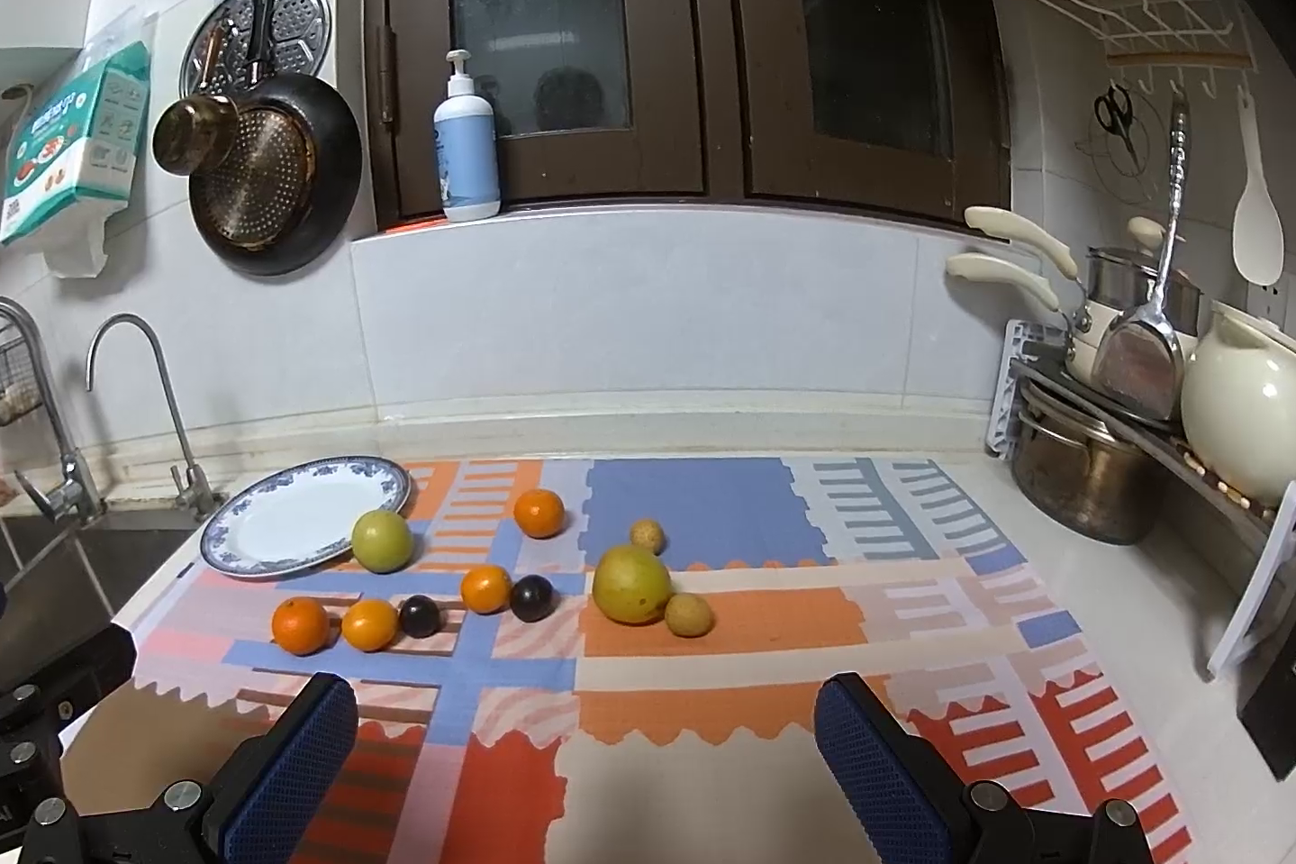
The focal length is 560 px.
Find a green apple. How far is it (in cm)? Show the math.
Pixel: (380, 541)
Endpoints: (371, 510), (392, 572)
Size in pixels = √((392 - 371)² + (572 - 510)²) = 65 px
Real size ≈ 4.9 cm
Depth = focal length · real size / size in pixels = 560 · 4.9 / 65 = 42.2 cm
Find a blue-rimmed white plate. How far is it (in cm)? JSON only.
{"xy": [236, 553], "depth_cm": 43.2}
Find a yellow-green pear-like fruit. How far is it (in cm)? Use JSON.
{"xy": [631, 585], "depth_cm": 32.6}
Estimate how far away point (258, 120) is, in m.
0.372
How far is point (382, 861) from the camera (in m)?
0.205
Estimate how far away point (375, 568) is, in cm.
39.9
